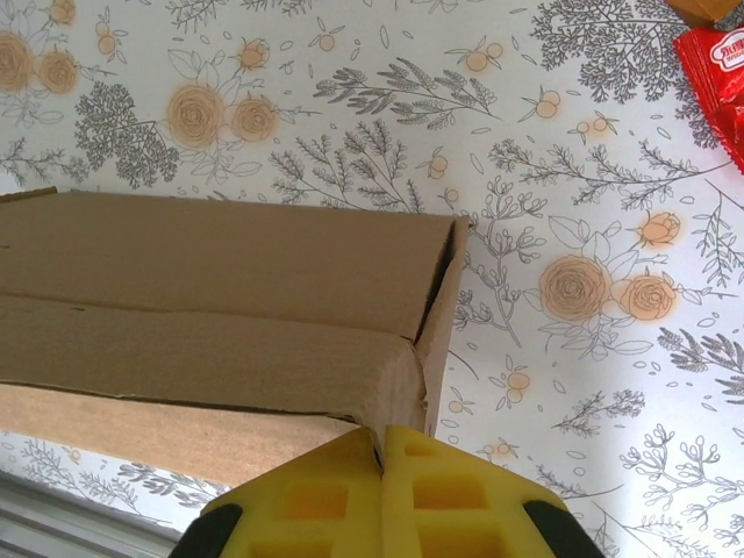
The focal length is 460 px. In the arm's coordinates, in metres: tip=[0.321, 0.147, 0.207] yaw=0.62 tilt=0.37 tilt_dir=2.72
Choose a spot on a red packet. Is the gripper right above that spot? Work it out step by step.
Red packet: at (715, 83)
Spot straight below the gripper: (438, 299)
Error right in the picture ≈ 0.139 m
Error up in the picture ≈ 0.114 m
Picture right, in the arm's axes = (cos(yaw), sin(yaw)) = (cos(0.62), sin(0.62)) = (0.814, 0.581)
Picture up, in the arm's axes = (-sin(yaw), cos(yaw)) = (-0.581, 0.814)
Move = error right × picture right + error up × picture up = 0.139 × (0.814, 0.581) + 0.114 × (-0.581, 0.814) = (0.047, 0.174) m
Target = tip + move = (0.321, 0.147) + (0.047, 0.174) = (0.368, 0.321) m
Distance to move = √(0.047² + 0.174²) = 0.180 m
Lined up (within 0.02 m)? 0.180 ≥ 0.02, so no
